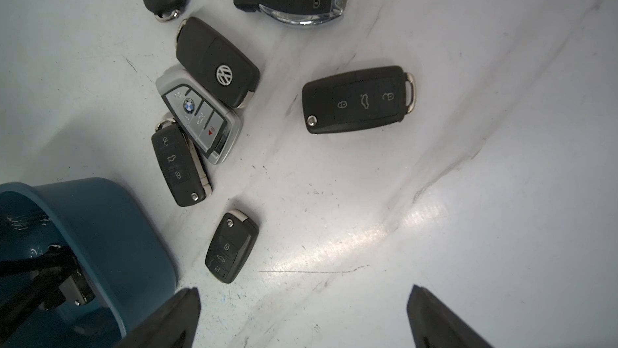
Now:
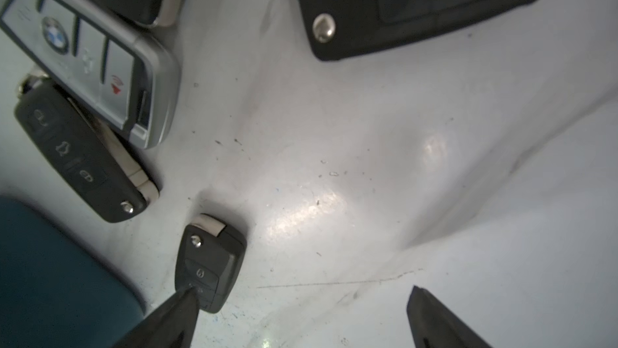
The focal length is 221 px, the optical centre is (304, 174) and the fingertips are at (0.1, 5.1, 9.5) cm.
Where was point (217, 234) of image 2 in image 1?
[242, 220]
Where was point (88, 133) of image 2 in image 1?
[188, 152]
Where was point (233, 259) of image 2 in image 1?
[250, 239]
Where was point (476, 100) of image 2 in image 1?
[389, 161]
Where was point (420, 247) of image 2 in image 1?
[366, 248]
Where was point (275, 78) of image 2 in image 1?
[289, 137]
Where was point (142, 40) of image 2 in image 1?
[229, 113]
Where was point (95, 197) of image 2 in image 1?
[177, 188]
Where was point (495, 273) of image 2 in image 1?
[414, 272]
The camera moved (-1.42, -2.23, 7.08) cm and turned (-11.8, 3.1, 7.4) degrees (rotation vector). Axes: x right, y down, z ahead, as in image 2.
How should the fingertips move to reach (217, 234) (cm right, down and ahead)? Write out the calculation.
Match in image 1: (242, 220)
Lens distortion: small
Without the rotation = (242, 220) rotated by (11.8, -3.1, -7.4) degrees = (234, 183)
Parallax in y = 183 - 234 = -51 px
Pixels from centre = 183 - 174 = 9 px
Depth = (focal length * move down - pixels from centre * move ahead) / parallax = (221 * (-2.23) - 9 * 7.08) / (-51) = (-492.83 - 63.72) / (-51) = -556.55 / (-51) = 10.9 cm
Right of the camera ≈ -4.3 cm
Down from the camera ≈ 2.8 cm
From the fingertips = (right, down, depth) - fingertips = (-4.3, 2.8, 10.9) - (0.1, 5.1, 9.5) = (-4.4, -2.3, 1.4) cm
Between the fingers? no
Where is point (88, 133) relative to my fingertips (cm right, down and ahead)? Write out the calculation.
Match in image 1: (188, 152)
Lens distortion: small
Without the rotation = (188, 152) rotated by (11.8, -3.1, -7.4) degrees = (163, 120)
Parallax in x = 163 - 88 = 75 px
Pixels from centre = 163 - 304 = -141 px
Depth = (focal length * move right - pixels from centre * move ahead) / parallax = (221 * (-1.42) - (-141) * 7.08) / 75 = (-313.82 - (-998.28)) / 75 = 684.46 / 75 = 9.1 cm
Right of the camera = (x - centre x) * depth / focal length = (88 - 304) * 9.1 / 221 = -8.9 cm
Down from the camera = (y - centre y) * depth / focal length = (133 - 174) * 9.1 / 221 = -1.7 cm
From the fingertips = (right, down, depth) - fingertips = (-8.9, -1.7, 9.1) - (0.1, 5.1, 9.5) = (-9.0, -6.8, -0.4) cm
Between the fingers? no
